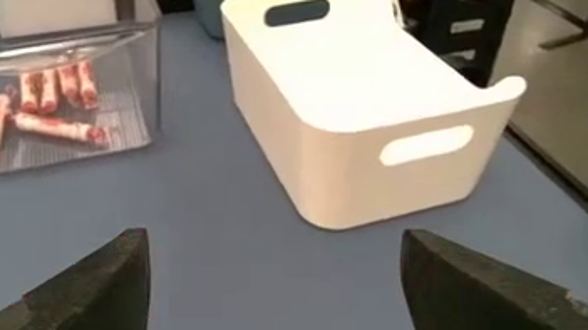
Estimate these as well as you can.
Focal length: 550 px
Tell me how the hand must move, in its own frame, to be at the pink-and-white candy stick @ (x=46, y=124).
Left 5.3 inches, down 1.7 inches, forward 10.3 inches

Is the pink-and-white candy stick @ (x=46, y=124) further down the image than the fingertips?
No

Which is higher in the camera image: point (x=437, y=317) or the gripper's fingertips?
The gripper's fingertips

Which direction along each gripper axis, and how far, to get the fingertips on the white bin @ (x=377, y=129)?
Right 2.7 inches, down 0.9 inches, forward 6.9 inches

